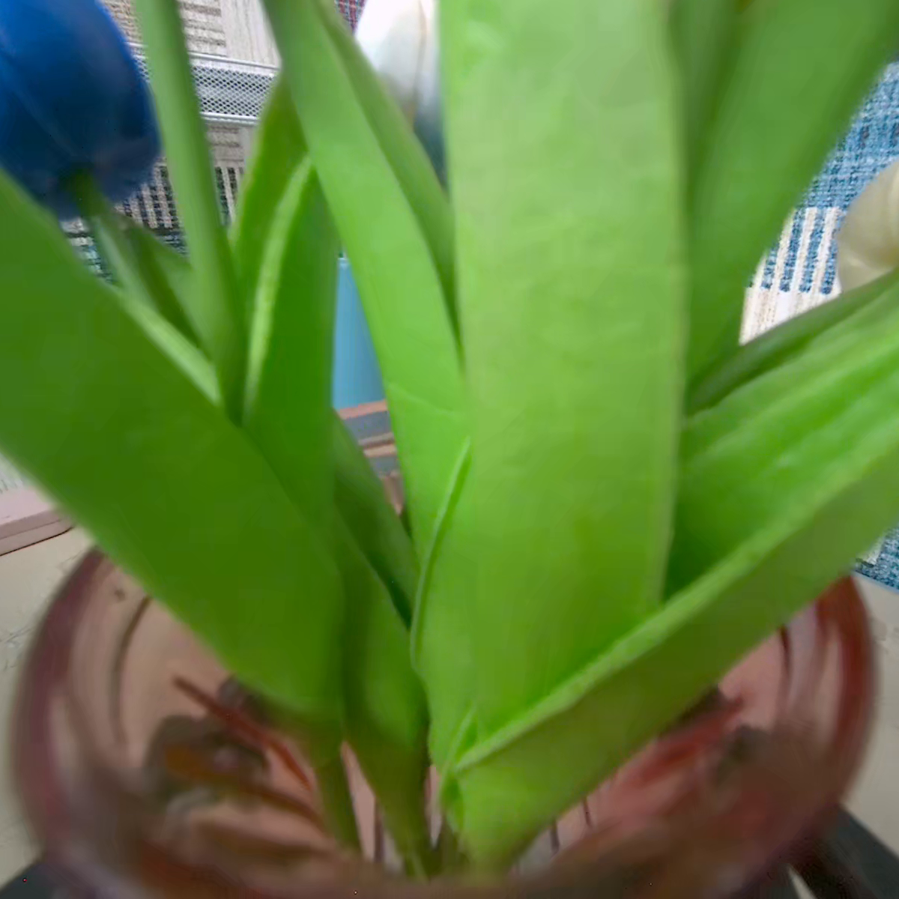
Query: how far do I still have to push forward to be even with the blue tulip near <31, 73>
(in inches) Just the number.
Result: 0.8
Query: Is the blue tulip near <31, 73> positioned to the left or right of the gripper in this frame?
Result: left
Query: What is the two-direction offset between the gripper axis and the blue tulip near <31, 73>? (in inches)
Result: left: 2.3, up: 3.9
